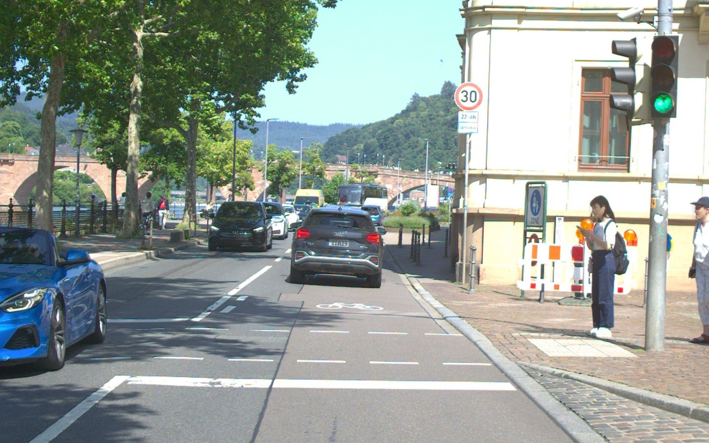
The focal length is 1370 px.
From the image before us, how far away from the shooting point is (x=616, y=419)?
32.2ft

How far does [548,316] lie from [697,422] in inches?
426

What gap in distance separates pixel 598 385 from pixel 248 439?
12.2 feet

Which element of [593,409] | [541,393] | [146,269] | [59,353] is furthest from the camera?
[146,269]

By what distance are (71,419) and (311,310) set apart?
10.4m

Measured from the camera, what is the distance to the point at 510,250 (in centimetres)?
2829

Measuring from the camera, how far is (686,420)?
970 cm

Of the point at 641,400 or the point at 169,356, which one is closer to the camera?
the point at 641,400

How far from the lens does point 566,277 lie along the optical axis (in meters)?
28.2

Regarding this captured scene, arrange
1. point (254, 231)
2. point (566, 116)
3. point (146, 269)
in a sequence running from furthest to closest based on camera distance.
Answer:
point (254, 231), point (146, 269), point (566, 116)

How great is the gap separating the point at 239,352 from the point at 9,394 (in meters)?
3.50

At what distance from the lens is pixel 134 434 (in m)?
9.02

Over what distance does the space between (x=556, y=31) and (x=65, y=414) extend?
2010cm

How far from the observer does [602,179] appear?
28092mm

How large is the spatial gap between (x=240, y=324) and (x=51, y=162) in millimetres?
19175

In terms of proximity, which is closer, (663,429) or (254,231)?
(663,429)

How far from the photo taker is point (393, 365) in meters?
13.2

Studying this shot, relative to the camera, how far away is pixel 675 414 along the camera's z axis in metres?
9.93

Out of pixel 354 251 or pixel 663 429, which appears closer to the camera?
pixel 663 429

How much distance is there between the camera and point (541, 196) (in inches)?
989

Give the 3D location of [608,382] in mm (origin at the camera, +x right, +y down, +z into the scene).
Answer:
(2148, 1348, 11603)

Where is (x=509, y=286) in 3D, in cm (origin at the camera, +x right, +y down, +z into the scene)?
(320, 132, 2827)

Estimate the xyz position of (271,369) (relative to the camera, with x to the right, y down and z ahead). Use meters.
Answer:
(-0.76, 1.35, 12.55)
